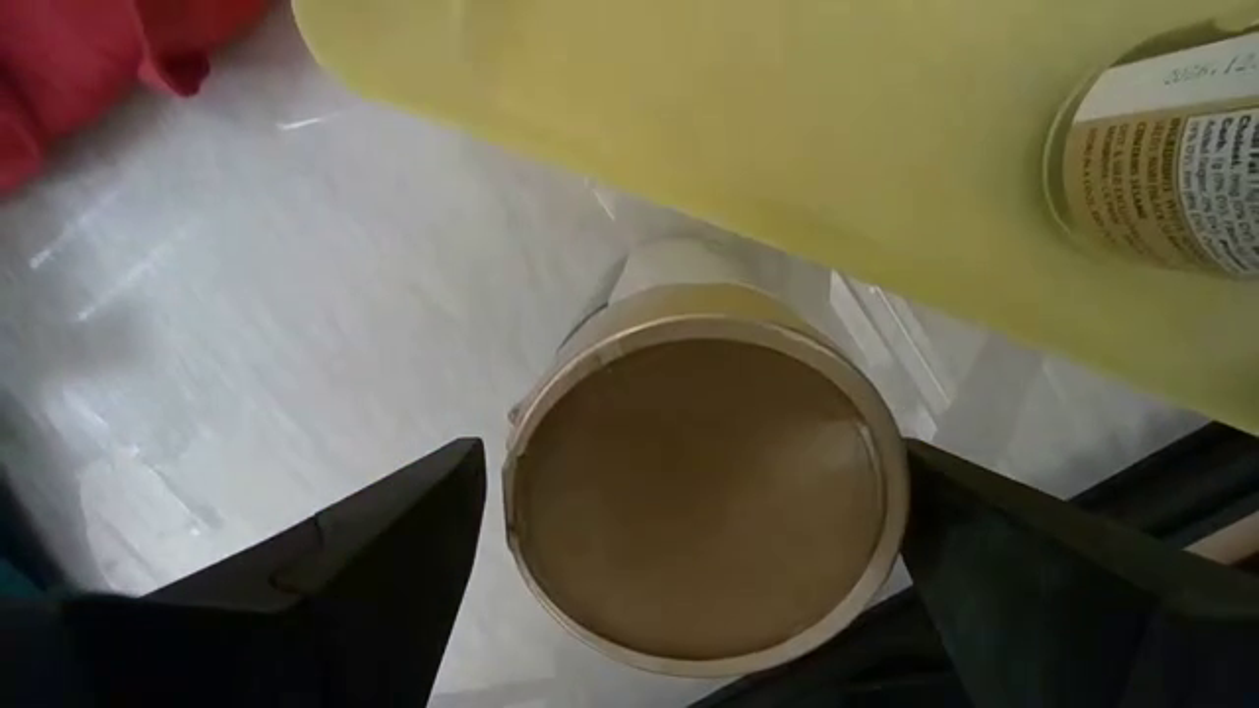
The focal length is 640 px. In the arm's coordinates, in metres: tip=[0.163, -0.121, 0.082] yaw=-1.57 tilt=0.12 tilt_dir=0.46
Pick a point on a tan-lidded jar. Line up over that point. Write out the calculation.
Tan-lidded jar: pixel (701, 490)
Going straight down, the gripper lands at: (693, 471)
Gap right in the picture ≈ 0.000 m
Gap up in the picture ≈ 0.004 m
Picture right, in the arm's axes = (cos(yaw), sin(yaw)) = (cos(-1.57), sin(-1.57)) = (0.001, -1.000)
Picture up, in the arm's axes = (-sin(yaw), cos(yaw)) = (1.000, 0.001)
Move = gap right · picture right + gap up · picture up = 0.000 · (0.001, -1.000) + 0.004 · (1.000, 0.001) = (0.004, 0.000) m
Goal = tip + move = (0.163, -0.121) + (0.004, 0.000) = (0.167, -0.121) m
Length of the move = √(0.004² + 0.000²) = 0.004 m
Already lined up (within 0.02 m)? 0.004 < 0.02, so yes
